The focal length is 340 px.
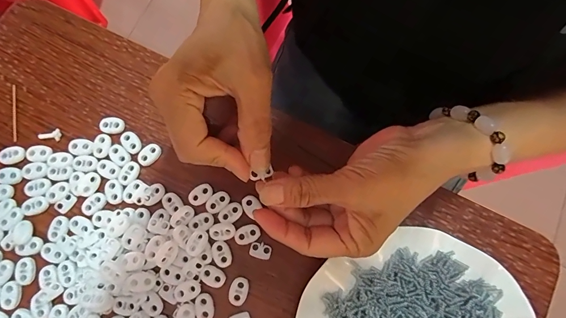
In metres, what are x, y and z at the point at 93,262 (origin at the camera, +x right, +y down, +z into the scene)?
(-0.160, 0.088, 0.284)

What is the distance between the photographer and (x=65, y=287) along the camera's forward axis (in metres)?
0.285

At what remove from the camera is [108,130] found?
314mm

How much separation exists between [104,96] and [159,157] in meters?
0.088

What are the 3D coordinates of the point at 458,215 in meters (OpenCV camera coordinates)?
(0.159, 0.051, 0.313)

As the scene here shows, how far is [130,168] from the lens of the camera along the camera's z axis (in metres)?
0.309

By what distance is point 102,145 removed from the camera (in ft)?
1.020

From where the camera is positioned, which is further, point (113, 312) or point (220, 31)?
point (113, 312)

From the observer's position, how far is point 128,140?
1.024 feet

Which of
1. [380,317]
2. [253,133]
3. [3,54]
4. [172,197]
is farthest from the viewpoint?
[3,54]

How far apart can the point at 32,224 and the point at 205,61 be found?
0.228 m

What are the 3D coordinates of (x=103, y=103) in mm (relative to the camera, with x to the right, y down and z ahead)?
(-177, -55, 329)

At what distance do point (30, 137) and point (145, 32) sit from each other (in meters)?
0.707

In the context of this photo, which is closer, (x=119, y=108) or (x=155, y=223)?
(x=155, y=223)

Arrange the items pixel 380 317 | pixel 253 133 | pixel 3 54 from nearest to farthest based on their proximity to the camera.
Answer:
pixel 253 133 → pixel 380 317 → pixel 3 54

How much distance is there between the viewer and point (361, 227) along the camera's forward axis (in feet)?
0.759

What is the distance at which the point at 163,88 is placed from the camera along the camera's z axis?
20.2cm

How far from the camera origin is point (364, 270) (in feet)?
0.942

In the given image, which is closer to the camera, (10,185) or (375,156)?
(375,156)

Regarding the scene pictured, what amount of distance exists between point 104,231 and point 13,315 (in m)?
0.096

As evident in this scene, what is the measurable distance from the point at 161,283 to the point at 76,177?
12.3 centimetres

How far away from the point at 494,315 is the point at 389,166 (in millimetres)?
171

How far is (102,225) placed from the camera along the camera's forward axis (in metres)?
0.294
